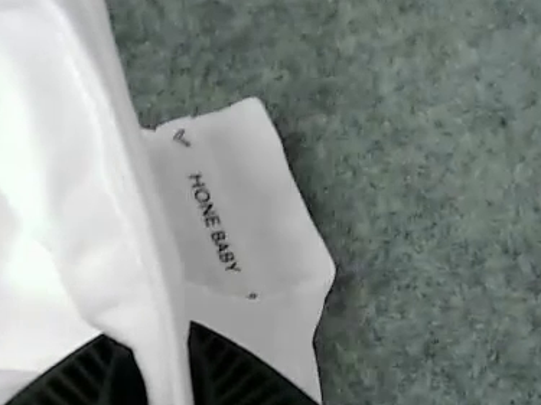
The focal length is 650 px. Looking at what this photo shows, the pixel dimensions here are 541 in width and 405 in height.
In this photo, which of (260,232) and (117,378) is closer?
(117,378)

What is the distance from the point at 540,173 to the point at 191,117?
110mm

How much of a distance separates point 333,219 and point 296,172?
0.02 meters

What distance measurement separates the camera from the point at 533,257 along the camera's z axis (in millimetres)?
210

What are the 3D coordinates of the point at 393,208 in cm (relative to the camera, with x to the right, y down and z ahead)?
(3.6, 0.2, 20.1)

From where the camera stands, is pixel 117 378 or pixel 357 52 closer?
pixel 117 378

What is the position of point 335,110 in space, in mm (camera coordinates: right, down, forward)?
(19, -28, 202)

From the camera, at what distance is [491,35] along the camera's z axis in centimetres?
22.0

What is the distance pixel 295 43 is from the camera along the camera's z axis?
0.662 ft

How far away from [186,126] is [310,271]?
0.176 ft

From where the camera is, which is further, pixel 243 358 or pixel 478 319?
pixel 478 319

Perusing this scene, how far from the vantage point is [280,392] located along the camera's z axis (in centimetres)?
10.8

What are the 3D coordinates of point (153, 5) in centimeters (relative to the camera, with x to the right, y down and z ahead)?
(-3.4, -5.8, 19.2)

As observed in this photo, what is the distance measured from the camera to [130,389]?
0.387 feet

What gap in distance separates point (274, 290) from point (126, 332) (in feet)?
0.21

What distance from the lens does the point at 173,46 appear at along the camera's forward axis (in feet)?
0.63

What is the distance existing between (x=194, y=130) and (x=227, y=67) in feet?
0.08

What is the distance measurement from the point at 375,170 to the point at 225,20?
6.3cm

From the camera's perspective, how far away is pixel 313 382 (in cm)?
17.5

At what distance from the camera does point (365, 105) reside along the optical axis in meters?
0.20

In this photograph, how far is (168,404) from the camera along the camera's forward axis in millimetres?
123
